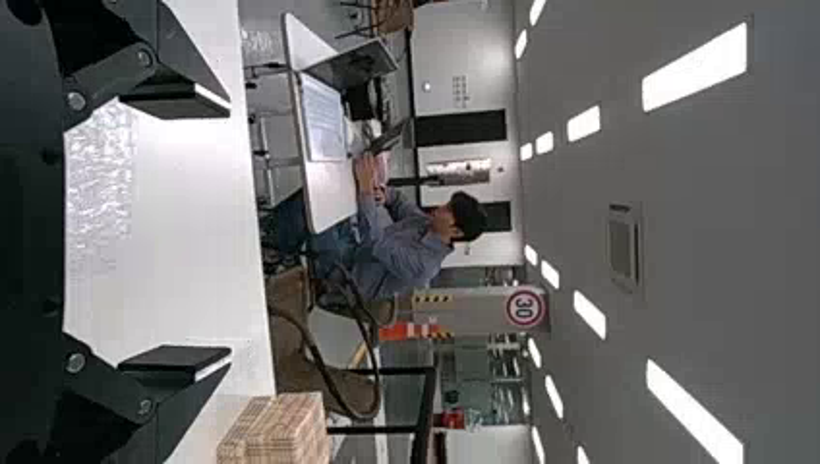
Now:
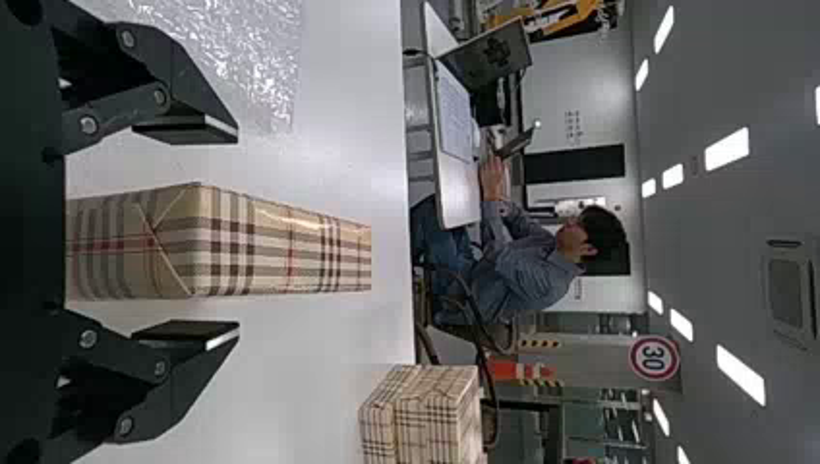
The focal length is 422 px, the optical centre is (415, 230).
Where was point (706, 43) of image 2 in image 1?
[571, 24]
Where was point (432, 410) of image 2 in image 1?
[276, 442]
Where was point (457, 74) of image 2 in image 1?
[325, 80]
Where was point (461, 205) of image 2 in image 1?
[333, 205]
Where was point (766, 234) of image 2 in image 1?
[610, 200]
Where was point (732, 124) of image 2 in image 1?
[588, 101]
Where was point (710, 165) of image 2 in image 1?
[572, 136]
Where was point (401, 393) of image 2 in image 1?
[253, 427]
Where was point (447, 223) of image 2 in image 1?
[318, 227]
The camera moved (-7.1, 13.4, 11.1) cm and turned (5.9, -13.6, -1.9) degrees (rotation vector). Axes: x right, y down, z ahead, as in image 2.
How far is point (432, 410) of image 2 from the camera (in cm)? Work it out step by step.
Match in image 1: (276, 442)
Lens distortion: small
With the camera's turn undone = (276, 442) rotated by (-5.9, 13.6, 1.9) degrees = (369, 484)
Shift in y = 484 − 410 = 74 px
Pixels from centre = 484 − 230 = 254 px
Depth = (focal length × move down − pixels from centre × move ahead) / shift = (422 × 13.4 − 254 × 11.1) / 74 = (5654.8 − 2819.4) / 74 = 2835.4 / 74 = 38.3 cm
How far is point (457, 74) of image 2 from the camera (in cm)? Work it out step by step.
Match in image 1: (325, 80)
Lens distortion: small
With the camera's turn undone = (325, 80) rotated by (-5.9, 13.6, 1.9) degrees = (432, 129)
Shift in y = 129 − 74 = 55 px
Pixels from centre = 129 − 230 = -101 px
Depth = (focal length × move down − pixels from centre × move ahead) / shift = (422 × 13.4 − (-101) × 11.1) / 55 = (5654.8 − (-1121.1)) / 55 = 6775.9 / 55 = 123.2 cm
